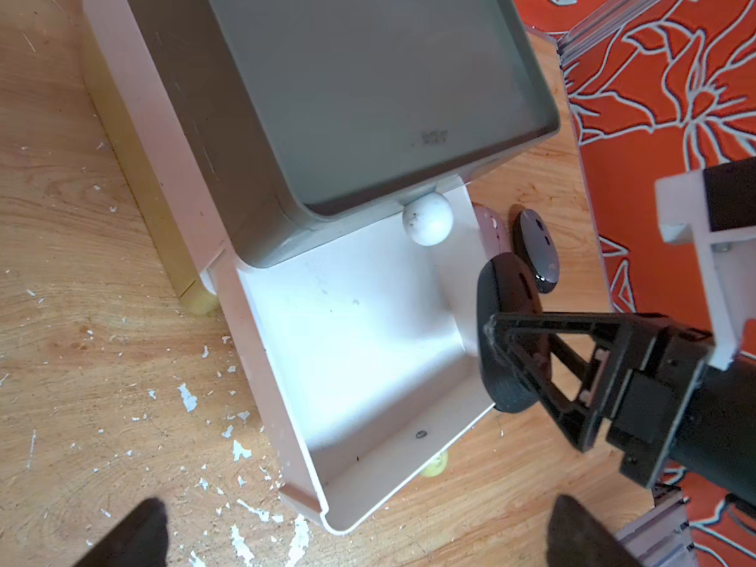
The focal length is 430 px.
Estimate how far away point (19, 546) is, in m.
0.254
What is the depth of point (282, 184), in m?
0.153
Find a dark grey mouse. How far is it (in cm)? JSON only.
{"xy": [529, 233], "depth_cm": 55.5}
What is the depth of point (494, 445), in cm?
47.6
